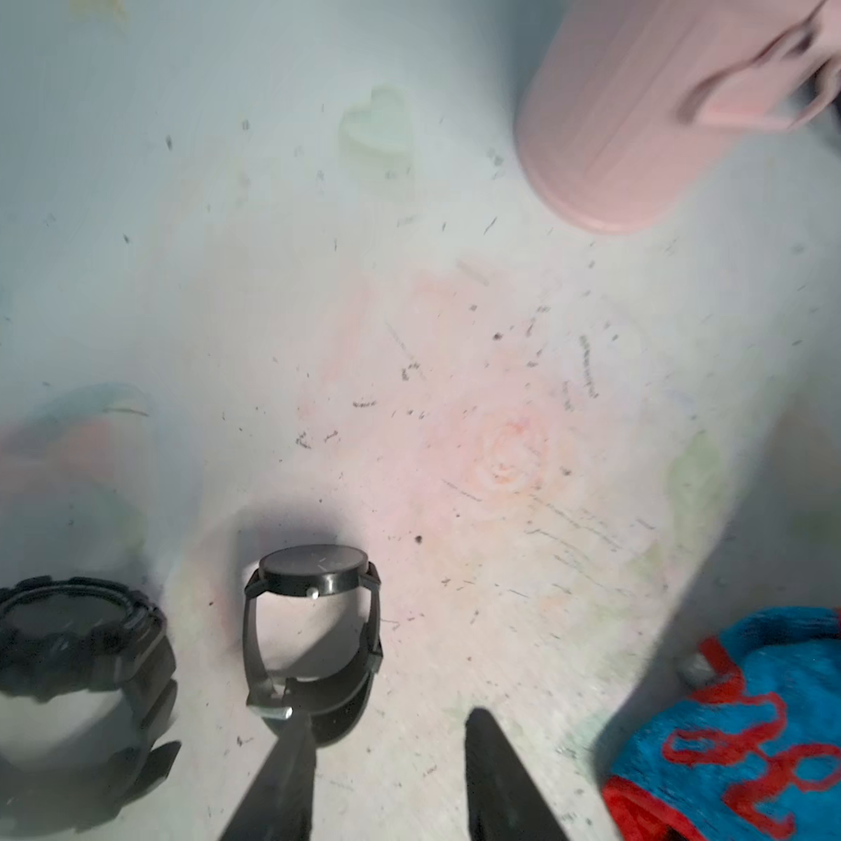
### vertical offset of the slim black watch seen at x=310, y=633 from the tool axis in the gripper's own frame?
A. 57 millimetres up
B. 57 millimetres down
B

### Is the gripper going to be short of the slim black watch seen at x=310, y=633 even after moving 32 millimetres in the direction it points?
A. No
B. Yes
B

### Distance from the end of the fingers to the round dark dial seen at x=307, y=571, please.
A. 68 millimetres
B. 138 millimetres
A

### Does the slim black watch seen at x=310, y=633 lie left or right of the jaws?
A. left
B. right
A

